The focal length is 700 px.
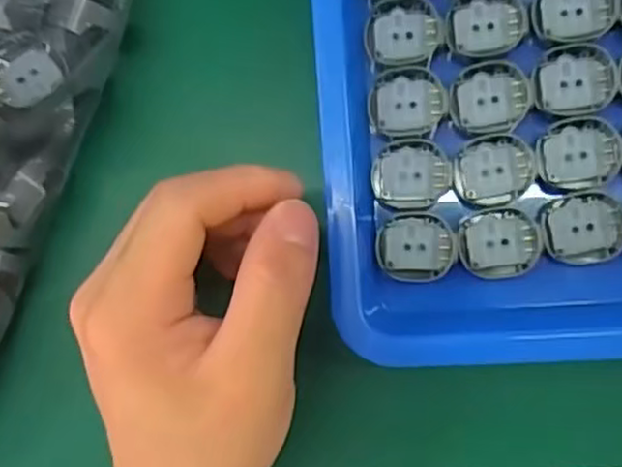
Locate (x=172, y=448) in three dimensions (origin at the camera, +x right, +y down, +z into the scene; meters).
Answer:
(-0.042, 0.065, 0.210)

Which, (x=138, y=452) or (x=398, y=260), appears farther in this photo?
(x=398, y=260)

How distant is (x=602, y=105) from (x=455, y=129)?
52 millimetres

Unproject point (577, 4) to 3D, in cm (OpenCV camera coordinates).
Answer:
(9.6, -8.3, 26.0)

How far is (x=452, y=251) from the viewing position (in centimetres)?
26.0

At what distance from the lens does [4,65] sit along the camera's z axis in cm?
24.4

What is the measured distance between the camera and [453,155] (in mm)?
261

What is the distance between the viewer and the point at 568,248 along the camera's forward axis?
256mm

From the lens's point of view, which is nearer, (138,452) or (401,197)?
(138,452)

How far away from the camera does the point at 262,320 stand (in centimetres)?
20.5

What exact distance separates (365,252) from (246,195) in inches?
2.28

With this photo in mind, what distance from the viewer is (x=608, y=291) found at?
0.824ft

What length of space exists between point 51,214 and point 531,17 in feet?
0.649

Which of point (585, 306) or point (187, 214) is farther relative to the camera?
point (585, 306)

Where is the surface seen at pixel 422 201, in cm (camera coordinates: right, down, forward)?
(4.1, -1.2, 26.2)

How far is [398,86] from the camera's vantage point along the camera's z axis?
263 mm

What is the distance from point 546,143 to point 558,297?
0.183 ft

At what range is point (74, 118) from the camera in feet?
0.868

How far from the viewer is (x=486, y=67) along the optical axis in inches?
10.31

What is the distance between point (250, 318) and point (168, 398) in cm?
3.3

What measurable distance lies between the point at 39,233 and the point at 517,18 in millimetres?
200
